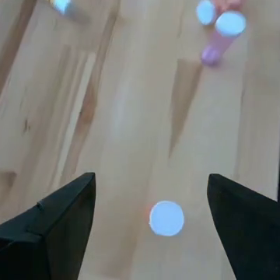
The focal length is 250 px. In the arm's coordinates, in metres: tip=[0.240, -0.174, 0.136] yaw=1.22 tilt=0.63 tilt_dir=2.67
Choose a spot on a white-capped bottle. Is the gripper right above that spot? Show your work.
White-capped bottle: at (166, 218)
Where the gripper would land: (130, 201)
Gap right in the picture ~ 0.023 m
Gap up in the picture ~ -0.015 m
Picture right, in the arm's axes = (cos(yaw), sin(yaw)) = (cos(1.22), sin(1.22)) = (0.344, 0.939)
Picture up, in the arm's axes = (-sin(yaw), cos(yaw)) = (-0.939, 0.344)
Move = gap right * picture right + gap up * picture up = 0.023 * (0.344, 0.939) + (-0.015) * (-0.939, 0.344) = (0.022, 0.016) m
New position = tip + move = (0.240, -0.174) + (0.022, 0.016) = (0.262, -0.158) m
Distance to move = sqrt(0.022**2 + 0.016**2) = 0.027 m
Lined up (within 0.02 m)? 0.027 >= 0.02, so no
